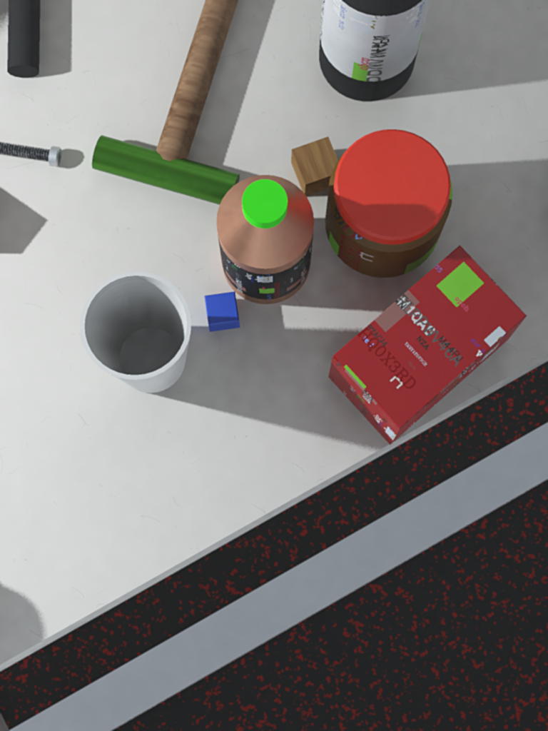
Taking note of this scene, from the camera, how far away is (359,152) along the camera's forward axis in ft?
3.145

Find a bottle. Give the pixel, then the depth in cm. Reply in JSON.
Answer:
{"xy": [265, 238], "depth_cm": 91.8}

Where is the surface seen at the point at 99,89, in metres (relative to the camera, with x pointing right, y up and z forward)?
(-0.137, 0.216, 1.070)

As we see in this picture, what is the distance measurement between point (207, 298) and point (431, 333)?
17.3cm

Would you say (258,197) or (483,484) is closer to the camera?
(483,484)

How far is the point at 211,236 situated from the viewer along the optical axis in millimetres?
1047

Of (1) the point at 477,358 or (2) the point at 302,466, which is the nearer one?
(1) the point at 477,358

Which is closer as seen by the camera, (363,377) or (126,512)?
(363,377)

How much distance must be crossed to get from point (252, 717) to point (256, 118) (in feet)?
3.300

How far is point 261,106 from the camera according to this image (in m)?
1.067

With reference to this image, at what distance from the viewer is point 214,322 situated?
1.010 meters

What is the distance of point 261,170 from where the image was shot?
3.468 ft

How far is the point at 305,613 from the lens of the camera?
55.6 centimetres

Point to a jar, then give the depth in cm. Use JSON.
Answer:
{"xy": [387, 203], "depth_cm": 95.1}

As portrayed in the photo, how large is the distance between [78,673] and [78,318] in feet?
3.031

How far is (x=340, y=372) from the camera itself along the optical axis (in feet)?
3.172

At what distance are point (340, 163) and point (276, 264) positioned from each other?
8.8 cm

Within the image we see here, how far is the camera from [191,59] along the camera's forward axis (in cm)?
105.0

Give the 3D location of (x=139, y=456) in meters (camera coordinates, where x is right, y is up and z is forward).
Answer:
(-0.100, -0.068, 1.014)
